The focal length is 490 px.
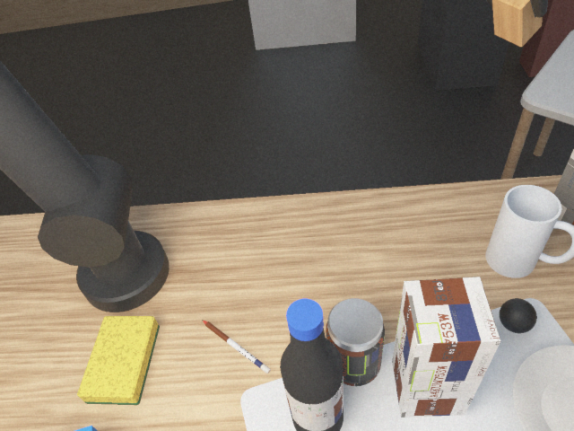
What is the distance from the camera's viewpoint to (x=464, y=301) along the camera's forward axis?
1.480 feet

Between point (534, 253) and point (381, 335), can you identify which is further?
point (534, 253)

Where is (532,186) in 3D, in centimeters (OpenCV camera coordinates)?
(31.4, -3.7, 62.5)

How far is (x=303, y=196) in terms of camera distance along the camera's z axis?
81.2 cm

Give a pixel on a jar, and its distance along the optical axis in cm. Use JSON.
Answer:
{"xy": [357, 339], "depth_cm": 51.7}

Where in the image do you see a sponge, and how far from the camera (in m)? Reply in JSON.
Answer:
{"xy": [119, 361], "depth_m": 0.613}

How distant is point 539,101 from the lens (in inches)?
46.29

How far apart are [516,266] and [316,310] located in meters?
0.377

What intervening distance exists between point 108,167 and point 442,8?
160.0 centimetres

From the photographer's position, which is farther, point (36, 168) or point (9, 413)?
point (9, 413)

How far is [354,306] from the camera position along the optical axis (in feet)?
1.785

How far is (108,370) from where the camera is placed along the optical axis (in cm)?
60.6

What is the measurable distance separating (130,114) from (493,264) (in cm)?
179.1

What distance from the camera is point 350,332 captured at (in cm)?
52.4

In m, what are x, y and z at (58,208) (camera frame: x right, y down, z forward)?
(-0.264, -0.008, 0.564)

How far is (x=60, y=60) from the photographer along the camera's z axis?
8.119 feet

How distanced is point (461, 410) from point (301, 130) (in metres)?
1.486

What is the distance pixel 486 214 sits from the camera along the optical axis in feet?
2.459

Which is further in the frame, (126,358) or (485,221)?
(485,221)

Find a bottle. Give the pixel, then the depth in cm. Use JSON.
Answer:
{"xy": [312, 371], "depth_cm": 43.4}

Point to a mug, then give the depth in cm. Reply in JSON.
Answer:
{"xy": [525, 236], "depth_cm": 60.7}
